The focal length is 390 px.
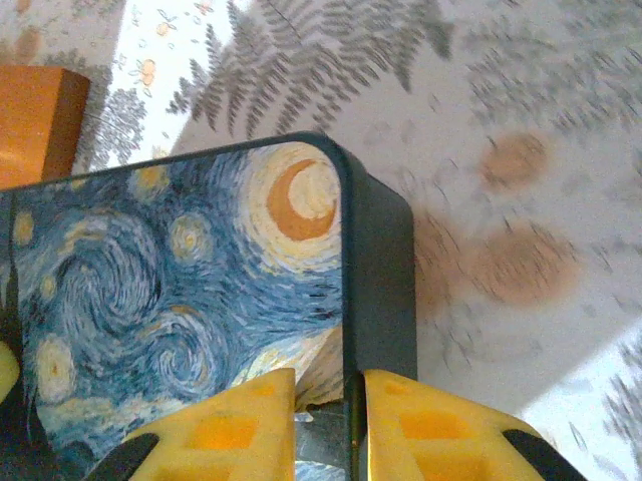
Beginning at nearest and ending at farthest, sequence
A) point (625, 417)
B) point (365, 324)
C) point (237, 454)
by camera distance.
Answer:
point (237, 454), point (365, 324), point (625, 417)

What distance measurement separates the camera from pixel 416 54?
0.164 metres

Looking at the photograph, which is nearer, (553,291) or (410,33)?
(553,291)

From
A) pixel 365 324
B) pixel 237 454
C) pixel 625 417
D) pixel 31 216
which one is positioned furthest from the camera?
pixel 31 216

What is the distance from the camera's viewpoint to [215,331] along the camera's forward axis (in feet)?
0.354

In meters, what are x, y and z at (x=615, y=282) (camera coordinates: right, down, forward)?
(0.097, 0.014, 0.129)

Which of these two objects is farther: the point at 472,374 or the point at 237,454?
the point at 472,374

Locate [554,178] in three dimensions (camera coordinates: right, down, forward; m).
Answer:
(0.082, -0.022, 0.139)

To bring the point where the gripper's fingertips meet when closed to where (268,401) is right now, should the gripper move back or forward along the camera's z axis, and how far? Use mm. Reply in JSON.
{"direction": "back", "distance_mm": 19}

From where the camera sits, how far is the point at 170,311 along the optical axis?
115 mm

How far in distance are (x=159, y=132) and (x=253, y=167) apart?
15.0 cm

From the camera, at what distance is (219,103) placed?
8.23 inches

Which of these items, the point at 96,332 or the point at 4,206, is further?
the point at 4,206

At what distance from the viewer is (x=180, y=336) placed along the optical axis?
11.3 cm

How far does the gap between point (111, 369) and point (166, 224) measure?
0.051 m

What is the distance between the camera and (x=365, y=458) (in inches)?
3.30

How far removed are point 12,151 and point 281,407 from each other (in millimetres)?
293

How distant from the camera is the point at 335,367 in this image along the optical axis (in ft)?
0.297

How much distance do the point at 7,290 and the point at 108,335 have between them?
0.061 metres

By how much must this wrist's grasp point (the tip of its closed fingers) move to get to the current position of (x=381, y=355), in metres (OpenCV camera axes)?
(0.015, -0.004, 0.014)

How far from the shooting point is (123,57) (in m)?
0.246

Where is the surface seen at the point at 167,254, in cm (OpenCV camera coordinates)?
(-4.7, 0.4, 11.7)

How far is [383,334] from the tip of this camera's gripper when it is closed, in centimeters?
2.6

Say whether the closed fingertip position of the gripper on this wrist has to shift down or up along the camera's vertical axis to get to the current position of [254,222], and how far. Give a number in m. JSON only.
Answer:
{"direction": "up", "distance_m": 0.040}

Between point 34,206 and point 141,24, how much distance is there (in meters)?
0.154

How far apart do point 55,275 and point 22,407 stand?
2.02 inches

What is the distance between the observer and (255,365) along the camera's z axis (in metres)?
0.102
